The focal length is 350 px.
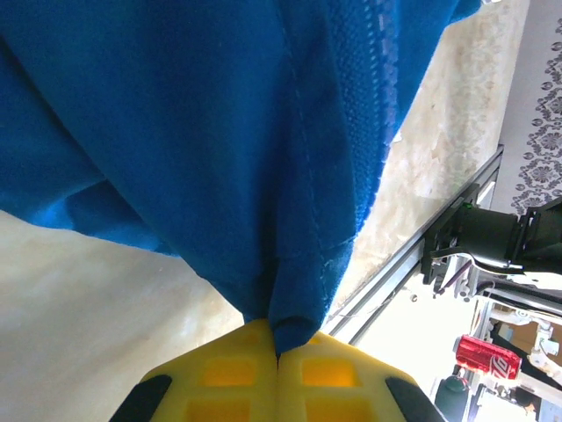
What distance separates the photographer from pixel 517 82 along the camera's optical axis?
22.97 inches

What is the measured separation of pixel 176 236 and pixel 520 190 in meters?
0.74

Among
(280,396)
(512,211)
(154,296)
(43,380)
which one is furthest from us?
(512,211)

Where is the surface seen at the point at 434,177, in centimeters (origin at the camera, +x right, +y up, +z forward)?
(15.2, 3.5, 32.9)

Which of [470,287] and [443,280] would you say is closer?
[443,280]

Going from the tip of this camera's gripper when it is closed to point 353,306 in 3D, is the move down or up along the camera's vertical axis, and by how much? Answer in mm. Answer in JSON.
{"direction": "down", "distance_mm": 32}

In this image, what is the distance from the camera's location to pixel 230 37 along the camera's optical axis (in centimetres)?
6.3

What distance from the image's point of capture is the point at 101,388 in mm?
104

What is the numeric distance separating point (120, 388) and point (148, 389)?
61mm

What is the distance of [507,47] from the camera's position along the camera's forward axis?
0.46 m

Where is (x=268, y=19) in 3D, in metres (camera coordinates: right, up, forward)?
(-0.001, 0.035, 0.063)

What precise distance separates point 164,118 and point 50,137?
0.93 inches

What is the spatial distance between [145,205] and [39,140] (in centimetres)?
2.4

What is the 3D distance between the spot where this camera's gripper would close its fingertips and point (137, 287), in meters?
0.05

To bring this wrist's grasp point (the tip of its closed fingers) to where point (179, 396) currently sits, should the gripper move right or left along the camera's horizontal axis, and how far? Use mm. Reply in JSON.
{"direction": "left", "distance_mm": 17}

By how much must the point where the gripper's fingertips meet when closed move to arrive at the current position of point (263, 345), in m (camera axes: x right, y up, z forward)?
(-0.003, 0.005, -0.017)

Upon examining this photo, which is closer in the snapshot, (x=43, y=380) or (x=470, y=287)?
(x=43, y=380)

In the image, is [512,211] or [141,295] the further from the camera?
[512,211]

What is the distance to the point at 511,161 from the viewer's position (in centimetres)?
63.4

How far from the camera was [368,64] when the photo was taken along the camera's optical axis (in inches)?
2.53

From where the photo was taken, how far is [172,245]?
80mm

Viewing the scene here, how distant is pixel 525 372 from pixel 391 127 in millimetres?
1430

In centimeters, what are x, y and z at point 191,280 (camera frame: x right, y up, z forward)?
(-2.9, -2.3, 12.2)

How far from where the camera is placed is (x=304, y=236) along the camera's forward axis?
0.246 ft

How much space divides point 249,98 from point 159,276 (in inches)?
2.72

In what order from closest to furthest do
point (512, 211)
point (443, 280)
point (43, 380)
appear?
point (43, 380), point (443, 280), point (512, 211)

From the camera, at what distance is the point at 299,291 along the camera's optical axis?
0.252 ft
